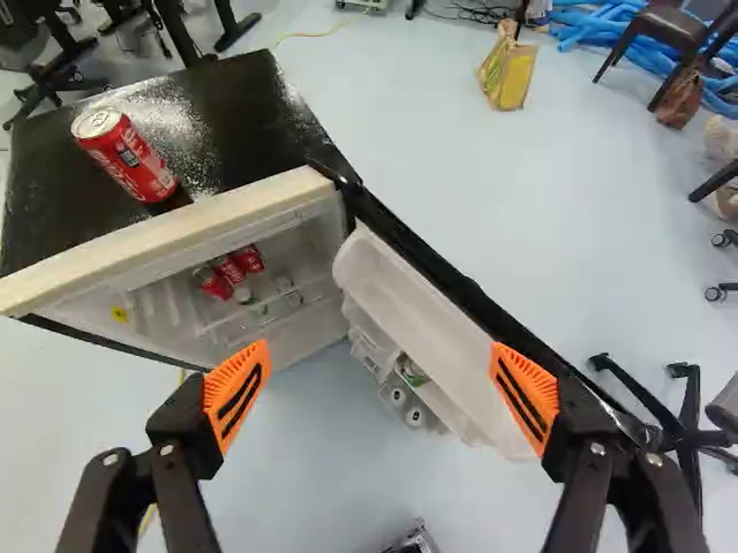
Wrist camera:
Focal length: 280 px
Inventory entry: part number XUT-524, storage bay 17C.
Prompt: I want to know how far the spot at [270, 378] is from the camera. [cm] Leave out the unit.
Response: 101.8

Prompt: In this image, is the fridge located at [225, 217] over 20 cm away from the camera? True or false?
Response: True.

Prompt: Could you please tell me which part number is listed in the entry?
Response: XUT-524

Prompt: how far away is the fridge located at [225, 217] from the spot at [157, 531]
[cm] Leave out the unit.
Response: 108.1

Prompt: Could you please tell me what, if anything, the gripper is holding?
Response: The gripper doesn't appear to be holding anything, as its fingers are open and apart.

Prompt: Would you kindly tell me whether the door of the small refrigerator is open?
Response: Yes, the refrigerator door is open.

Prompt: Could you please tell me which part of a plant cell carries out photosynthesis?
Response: The chloroplast

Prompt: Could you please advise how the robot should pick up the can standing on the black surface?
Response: Grip it gently around the middle of its sides and keep it upright, so that it isn't dented or spilled.

